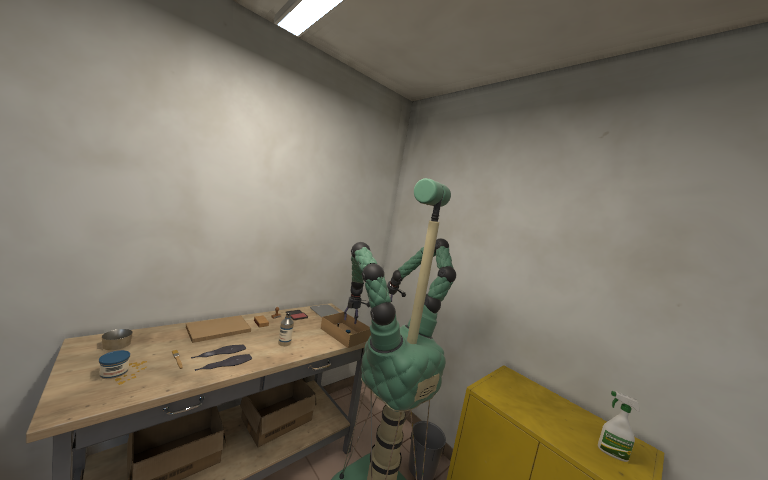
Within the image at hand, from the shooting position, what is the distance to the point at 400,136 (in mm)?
2498

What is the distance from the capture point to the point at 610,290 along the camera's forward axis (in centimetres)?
142.2

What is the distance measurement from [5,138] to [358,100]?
1.81 metres

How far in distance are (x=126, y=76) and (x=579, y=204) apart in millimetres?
2388

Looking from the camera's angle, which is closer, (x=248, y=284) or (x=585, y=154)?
(x=585, y=154)

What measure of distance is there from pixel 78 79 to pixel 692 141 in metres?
2.73

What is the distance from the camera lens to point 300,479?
1.75 m

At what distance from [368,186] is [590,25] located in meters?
1.63

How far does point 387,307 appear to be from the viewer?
127.6 centimetres

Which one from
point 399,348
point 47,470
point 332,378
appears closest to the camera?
point 399,348

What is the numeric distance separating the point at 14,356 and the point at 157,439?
77.4cm

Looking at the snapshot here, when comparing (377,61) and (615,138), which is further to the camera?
(377,61)

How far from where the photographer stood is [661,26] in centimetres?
120.7

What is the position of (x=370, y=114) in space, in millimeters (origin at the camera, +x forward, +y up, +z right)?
(2242, 1018, -109)

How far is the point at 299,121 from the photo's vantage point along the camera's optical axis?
188.2 centimetres

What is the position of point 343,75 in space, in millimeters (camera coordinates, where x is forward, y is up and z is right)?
(2023, 1204, -296)

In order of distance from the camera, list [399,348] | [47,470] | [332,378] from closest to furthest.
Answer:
[399,348] → [47,470] → [332,378]

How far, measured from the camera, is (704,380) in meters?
1.18

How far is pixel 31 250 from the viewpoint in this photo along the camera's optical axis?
1.23 meters

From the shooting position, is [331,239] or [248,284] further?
[331,239]

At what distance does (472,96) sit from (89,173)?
2.30 m

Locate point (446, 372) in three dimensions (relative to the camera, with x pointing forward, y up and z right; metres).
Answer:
(2.127, -1.020, 0.481)

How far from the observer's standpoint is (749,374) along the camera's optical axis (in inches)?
43.16
